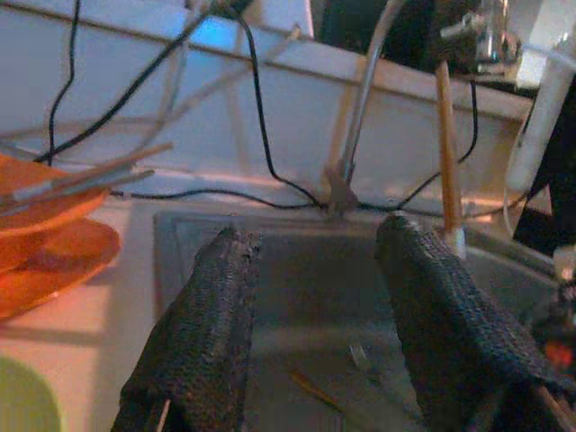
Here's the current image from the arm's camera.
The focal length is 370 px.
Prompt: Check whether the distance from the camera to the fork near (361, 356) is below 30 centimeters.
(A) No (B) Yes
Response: A

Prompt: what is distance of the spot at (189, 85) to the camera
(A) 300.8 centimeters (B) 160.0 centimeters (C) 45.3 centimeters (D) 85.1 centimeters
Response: C

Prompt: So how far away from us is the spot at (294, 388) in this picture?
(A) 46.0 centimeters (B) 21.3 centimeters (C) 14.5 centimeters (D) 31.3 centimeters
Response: A

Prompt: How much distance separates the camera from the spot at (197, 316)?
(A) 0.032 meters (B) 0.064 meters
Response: B

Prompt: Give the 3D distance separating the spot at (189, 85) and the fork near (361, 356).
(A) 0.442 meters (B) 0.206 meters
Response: A

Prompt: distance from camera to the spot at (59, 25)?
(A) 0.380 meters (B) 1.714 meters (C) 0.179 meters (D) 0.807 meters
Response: A

